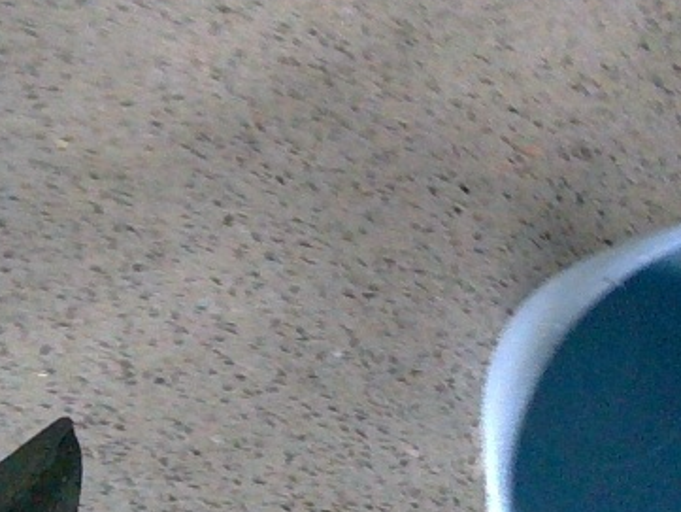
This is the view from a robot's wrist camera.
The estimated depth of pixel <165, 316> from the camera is 0.22 m.
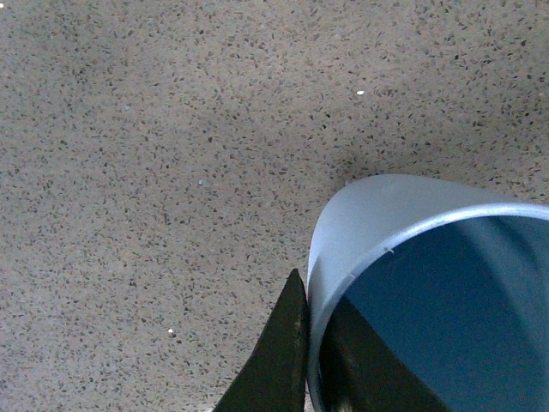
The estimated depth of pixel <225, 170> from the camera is 0.20 m.
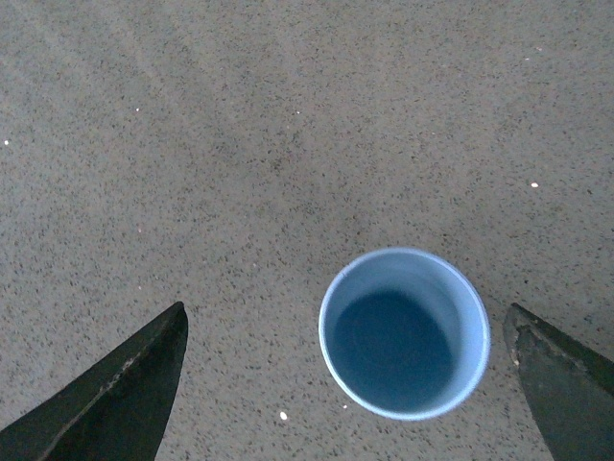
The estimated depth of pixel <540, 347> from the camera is 0.09 m.
